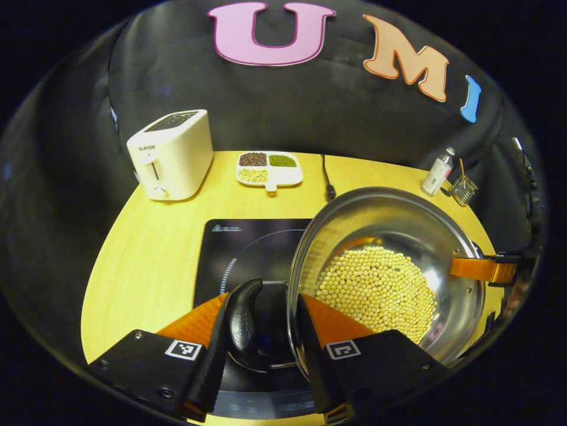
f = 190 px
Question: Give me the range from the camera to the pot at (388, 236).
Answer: approximately 237 mm

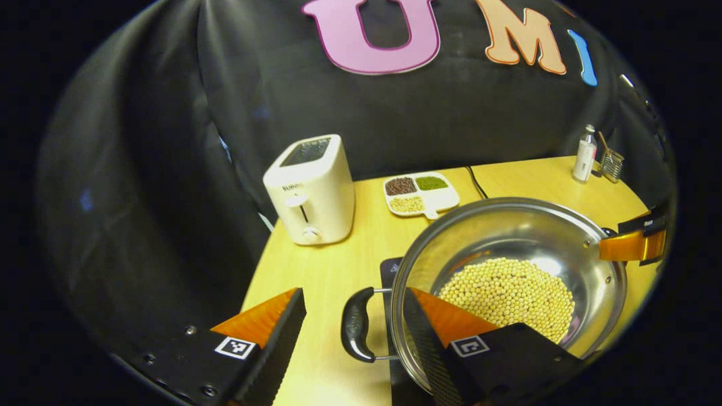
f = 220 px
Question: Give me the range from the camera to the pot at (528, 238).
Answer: approximately 199 mm

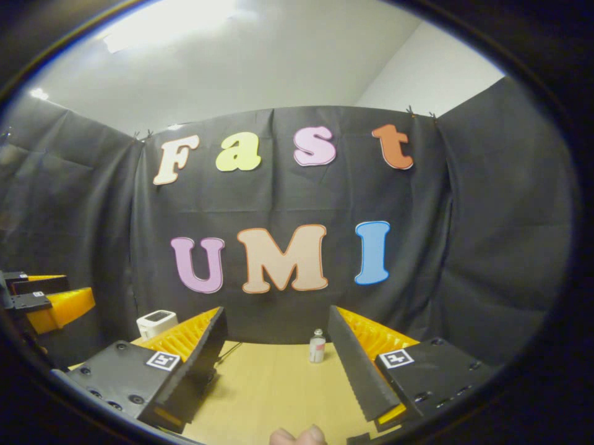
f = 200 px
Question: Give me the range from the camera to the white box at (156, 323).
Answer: approximately 594 mm

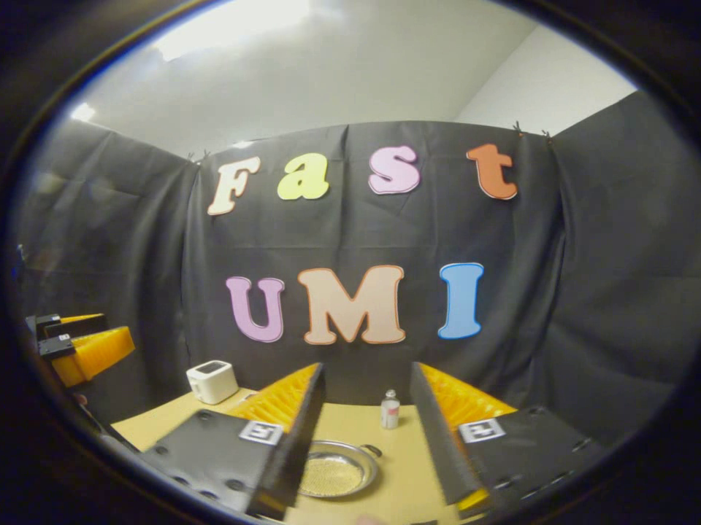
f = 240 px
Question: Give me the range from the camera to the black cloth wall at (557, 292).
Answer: approximately 641 mm

